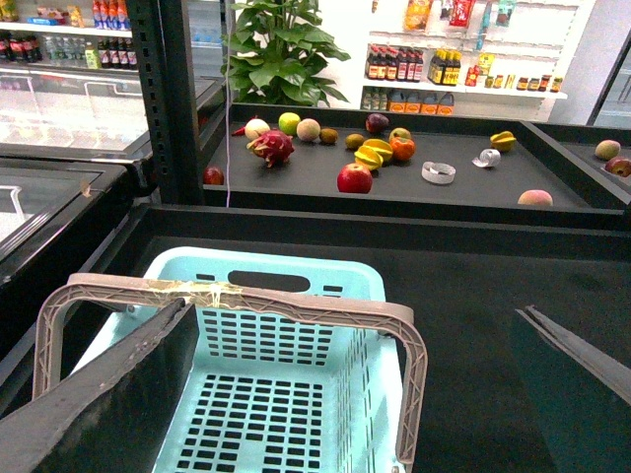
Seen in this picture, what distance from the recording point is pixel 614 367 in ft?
0.25

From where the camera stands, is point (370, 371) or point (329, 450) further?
point (329, 450)

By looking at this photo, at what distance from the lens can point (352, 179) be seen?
3.489 feet

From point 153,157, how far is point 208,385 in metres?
0.49

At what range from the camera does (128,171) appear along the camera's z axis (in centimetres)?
81.4

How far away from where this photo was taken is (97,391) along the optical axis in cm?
6.5

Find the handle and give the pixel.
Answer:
[238,296]

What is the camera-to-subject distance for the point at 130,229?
30.13 inches

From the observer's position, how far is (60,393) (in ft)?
0.21

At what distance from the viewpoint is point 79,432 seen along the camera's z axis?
0.197 ft

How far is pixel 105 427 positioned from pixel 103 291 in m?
0.25

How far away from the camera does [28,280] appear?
533 mm

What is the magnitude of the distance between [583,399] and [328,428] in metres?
0.50

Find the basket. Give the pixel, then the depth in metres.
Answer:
[266,414], 0.539 metres

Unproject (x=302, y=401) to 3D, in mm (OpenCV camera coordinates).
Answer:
(-18, 228, 562)

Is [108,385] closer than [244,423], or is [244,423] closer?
[108,385]

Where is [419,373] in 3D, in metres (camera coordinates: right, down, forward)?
(0.076, 0.096, 0.285)

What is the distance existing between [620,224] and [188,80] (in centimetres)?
106.2

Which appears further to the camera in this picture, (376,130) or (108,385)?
(376,130)
